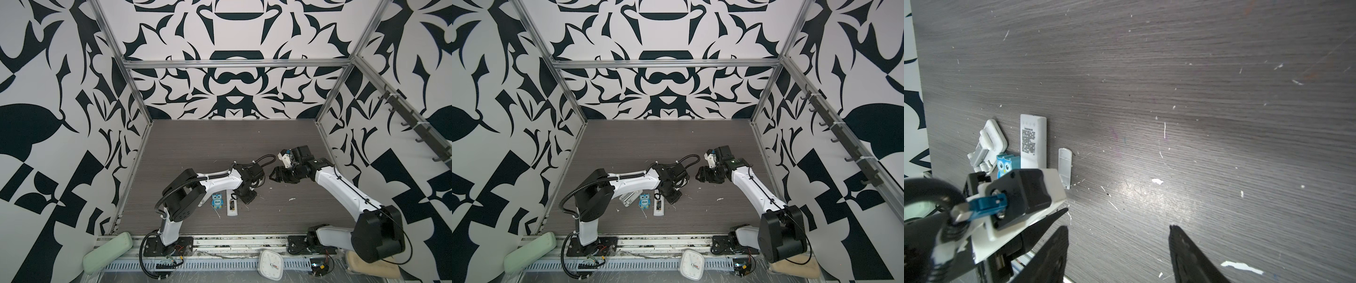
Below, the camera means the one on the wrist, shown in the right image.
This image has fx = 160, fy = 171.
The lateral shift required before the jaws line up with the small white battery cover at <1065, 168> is 8.3 cm to the left.
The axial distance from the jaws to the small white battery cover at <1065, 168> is 14.4 cm.
